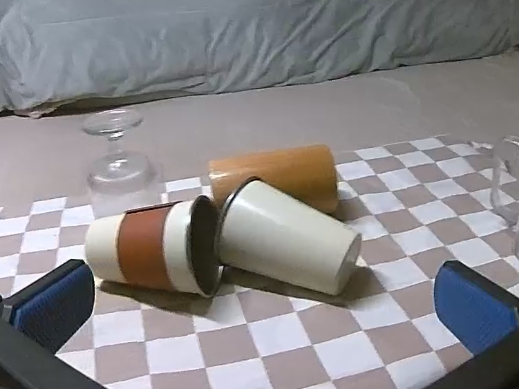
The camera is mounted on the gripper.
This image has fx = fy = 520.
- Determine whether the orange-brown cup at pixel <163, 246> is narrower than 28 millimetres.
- No.
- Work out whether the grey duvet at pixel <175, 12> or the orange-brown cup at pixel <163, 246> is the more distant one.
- The grey duvet.
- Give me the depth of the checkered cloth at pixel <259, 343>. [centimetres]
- 36.8 centimetres.
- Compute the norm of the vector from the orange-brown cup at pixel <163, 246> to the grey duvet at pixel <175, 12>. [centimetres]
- 85.3 centimetres.
